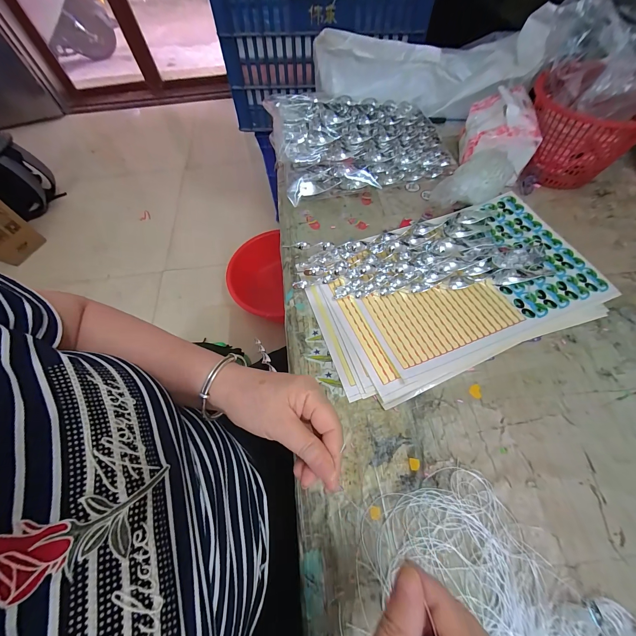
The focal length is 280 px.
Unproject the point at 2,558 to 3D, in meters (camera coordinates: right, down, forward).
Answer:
(-0.142, 0.109, 0.125)

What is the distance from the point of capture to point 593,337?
0.356 meters

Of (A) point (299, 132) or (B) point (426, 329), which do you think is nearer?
(B) point (426, 329)

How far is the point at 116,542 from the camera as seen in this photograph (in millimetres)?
151

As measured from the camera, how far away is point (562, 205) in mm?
479

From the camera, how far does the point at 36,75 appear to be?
170.4cm

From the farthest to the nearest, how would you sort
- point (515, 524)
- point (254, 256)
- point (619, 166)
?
point (254, 256)
point (619, 166)
point (515, 524)

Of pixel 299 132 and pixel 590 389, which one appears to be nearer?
pixel 590 389

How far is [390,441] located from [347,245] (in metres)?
0.264

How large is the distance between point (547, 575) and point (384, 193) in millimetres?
531

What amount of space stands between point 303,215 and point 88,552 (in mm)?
464

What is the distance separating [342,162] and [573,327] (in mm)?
420

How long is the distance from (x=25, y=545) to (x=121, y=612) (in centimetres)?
5.7

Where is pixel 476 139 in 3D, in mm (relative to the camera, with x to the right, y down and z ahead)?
(268, -302, 469)

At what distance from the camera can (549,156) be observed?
46.8cm

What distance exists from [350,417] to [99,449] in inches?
9.17

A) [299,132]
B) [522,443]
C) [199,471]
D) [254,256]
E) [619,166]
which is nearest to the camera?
[199,471]

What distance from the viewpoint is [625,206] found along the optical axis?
1.557ft

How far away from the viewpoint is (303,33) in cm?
83.6

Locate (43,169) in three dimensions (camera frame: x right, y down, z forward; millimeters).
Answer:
(-1403, -759, 1418)

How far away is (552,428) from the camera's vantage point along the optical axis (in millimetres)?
305

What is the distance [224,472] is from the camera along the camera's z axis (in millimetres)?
256
